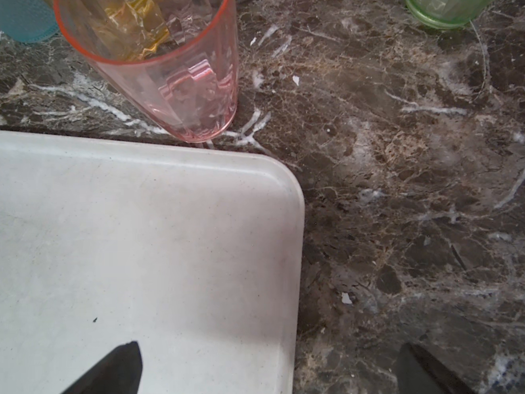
Question: With the camera's leftward direction counted as positive, is the sideways correction the gripper needs to line up with the short pink tumbler near (147, 16) negative or positive?
Answer: positive

Question: To push the tray near (65, 247) off the farther of the photo's left and right edges, which side of it do I poke, right or left?
Answer: left

Question: Which side edge, right or left, would the short pink tumbler near (147, 16) leave the frame through if it took the shortest horizontal path out?
Answer: left

